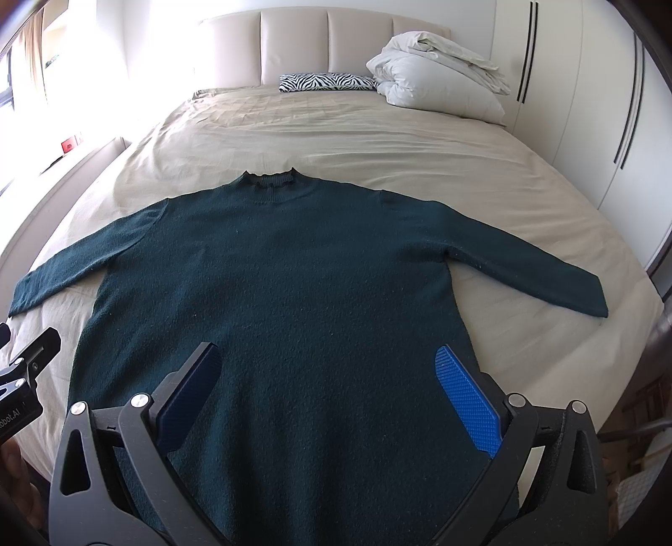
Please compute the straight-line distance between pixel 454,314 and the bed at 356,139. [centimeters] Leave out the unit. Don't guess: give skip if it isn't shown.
55.2
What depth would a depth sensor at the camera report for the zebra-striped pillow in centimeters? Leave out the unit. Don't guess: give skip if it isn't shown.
124.7
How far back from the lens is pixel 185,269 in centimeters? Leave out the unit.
30.5
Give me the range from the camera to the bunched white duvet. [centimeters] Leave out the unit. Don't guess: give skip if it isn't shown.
85.2
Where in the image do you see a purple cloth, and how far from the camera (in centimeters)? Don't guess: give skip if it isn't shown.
skip
